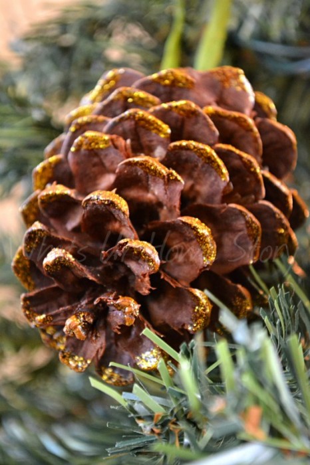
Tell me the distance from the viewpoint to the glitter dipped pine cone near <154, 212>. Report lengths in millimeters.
Roughly 162 millimeters.

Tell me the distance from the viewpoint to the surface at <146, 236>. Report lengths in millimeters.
Roughly 161 millimeters.

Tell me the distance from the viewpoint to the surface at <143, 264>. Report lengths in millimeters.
Roughly 149 millimeters.

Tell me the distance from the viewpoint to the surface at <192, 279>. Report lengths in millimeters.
Roughly 155 millimeters.

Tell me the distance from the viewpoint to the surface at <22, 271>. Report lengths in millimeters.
Roughly 168 millimeters.

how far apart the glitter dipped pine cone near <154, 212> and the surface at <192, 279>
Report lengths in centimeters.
Roughly 1.7 centimeters.

